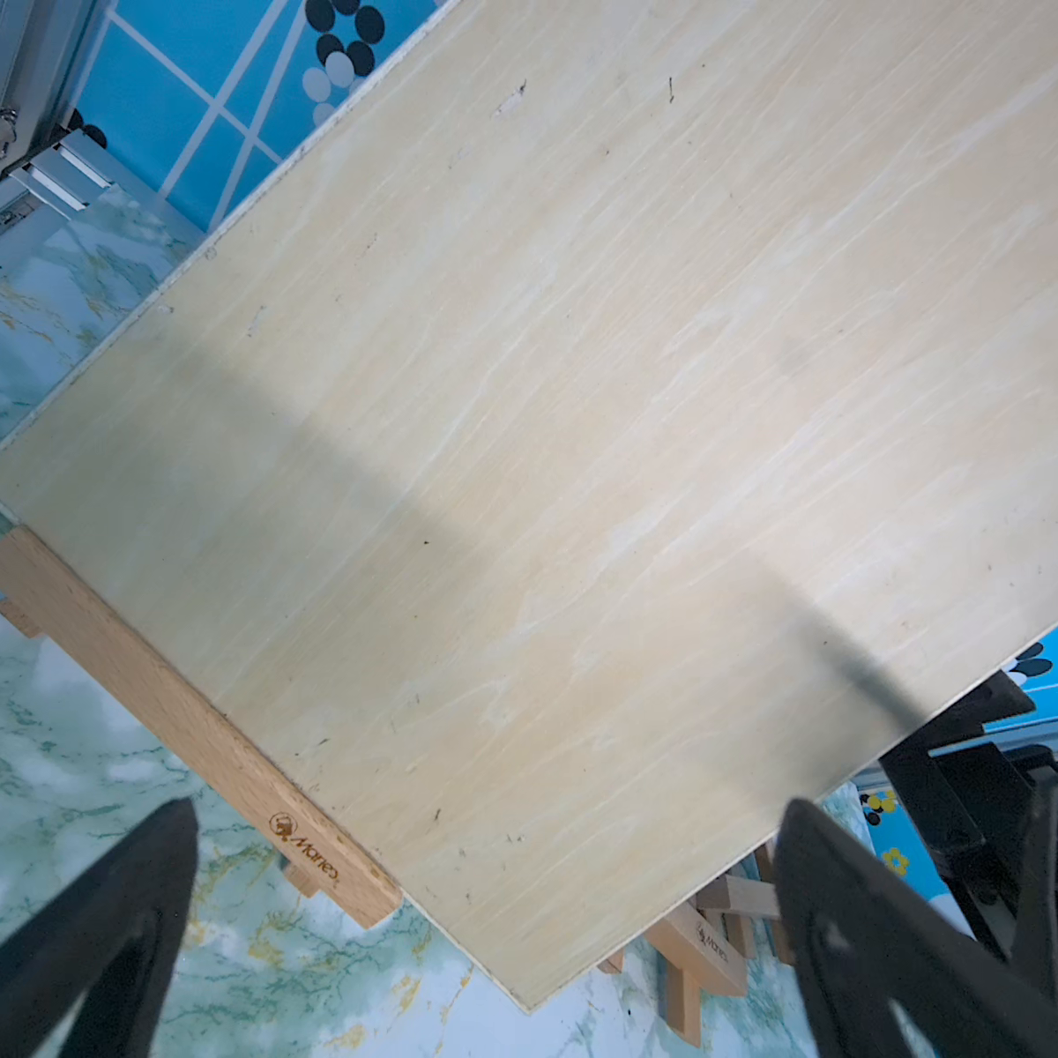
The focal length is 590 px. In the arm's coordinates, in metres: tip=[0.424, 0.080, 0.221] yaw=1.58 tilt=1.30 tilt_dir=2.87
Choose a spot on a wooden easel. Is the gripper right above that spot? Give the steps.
Wooden easel: pixel (187, 723)
Where the gripper would land: (51, 949)
Gap right in the image ≈ 0.004 m
Gap up in the image ≈ 0.060 m
Image right, in the arm's axes = (cos(yaw), sin(yaw)) = (cos(1.58), sin(1.58)) = (-0.009, 1.000)
Image up, in the arm's axes = (-sin(yaw), cos(yaw)) = (-1.000, -0.009)
Move = gap right * image right + gap up * image up = 0.004 * (-0.009, 1.000) + 0.060 * (-1.000, -0.009) = (-0.060, 0.003) m
Target = tip + move = (0.424, 0.080) + (-0.060, 0.003) = (0.364, 0.083) m
Distance to move = sqrt((-0.060)^2 + 0.003^2) = 0.060 m
Lined up (within 0.02 m)? 0.060 >= 0.02, so no
